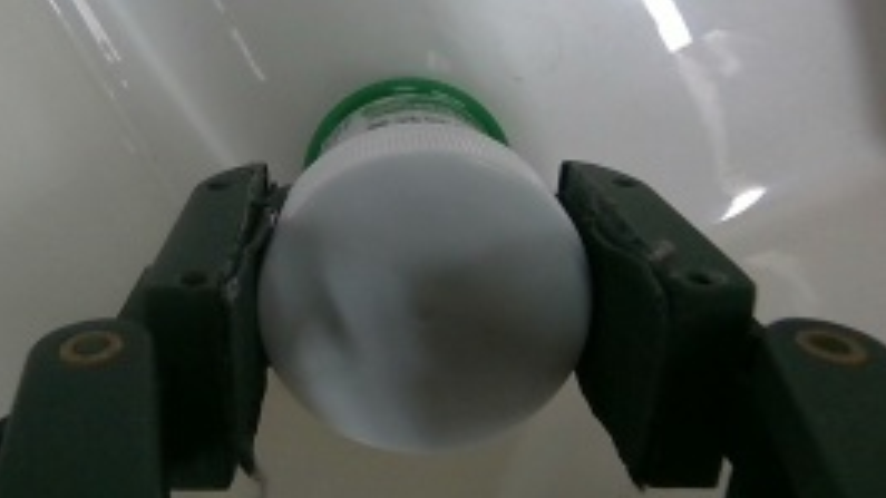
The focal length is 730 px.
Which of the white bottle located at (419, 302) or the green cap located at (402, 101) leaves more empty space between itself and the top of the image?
The white bottle.
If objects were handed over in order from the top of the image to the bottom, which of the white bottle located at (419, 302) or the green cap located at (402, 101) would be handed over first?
The green cap.
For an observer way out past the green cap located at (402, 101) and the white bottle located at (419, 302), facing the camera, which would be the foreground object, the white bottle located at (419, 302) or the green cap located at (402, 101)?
The green cap.
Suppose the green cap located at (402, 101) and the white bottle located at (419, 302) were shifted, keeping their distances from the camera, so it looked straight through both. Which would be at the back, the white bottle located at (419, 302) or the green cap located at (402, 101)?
The green cap.
